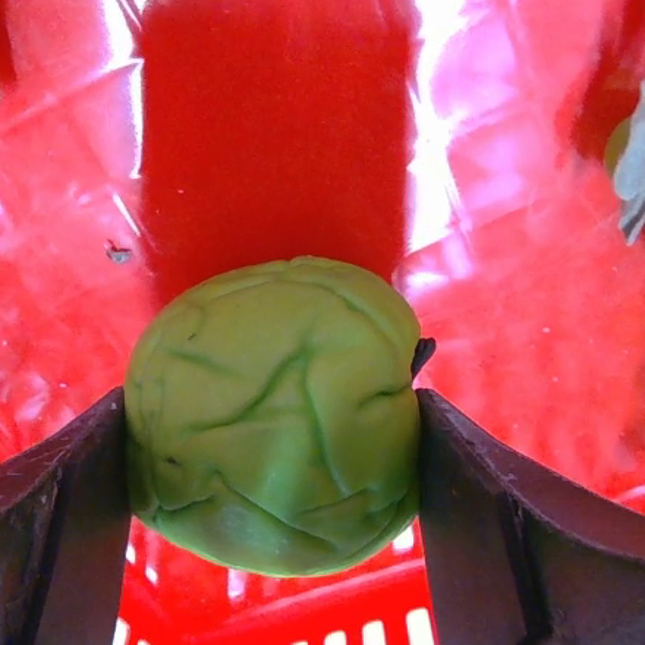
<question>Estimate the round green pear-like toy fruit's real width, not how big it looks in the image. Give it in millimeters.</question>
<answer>57 mm</answer>
